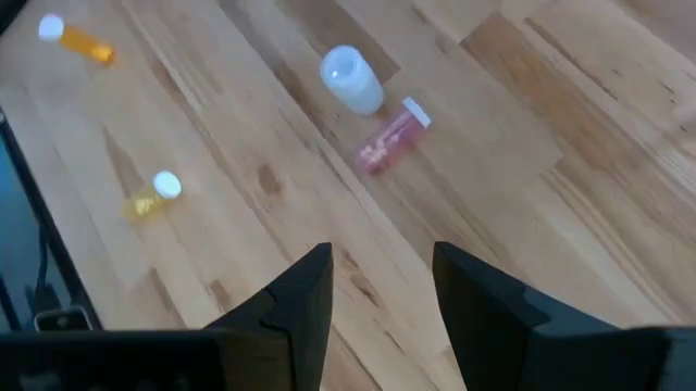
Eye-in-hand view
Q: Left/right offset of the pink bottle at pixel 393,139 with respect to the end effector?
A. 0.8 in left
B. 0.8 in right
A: B
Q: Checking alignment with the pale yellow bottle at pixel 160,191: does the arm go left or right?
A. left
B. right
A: A
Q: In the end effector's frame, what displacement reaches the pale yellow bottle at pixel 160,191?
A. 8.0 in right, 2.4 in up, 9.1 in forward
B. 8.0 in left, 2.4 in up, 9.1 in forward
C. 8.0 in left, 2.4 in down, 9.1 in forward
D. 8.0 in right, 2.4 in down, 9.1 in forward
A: C
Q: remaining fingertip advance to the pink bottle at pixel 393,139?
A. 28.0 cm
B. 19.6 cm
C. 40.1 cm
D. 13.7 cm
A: B
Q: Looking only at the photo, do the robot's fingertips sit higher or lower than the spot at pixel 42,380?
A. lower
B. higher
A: B
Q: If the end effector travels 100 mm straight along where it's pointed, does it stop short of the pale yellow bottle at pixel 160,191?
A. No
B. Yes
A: B
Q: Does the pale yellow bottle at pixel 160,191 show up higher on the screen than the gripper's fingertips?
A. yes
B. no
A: A
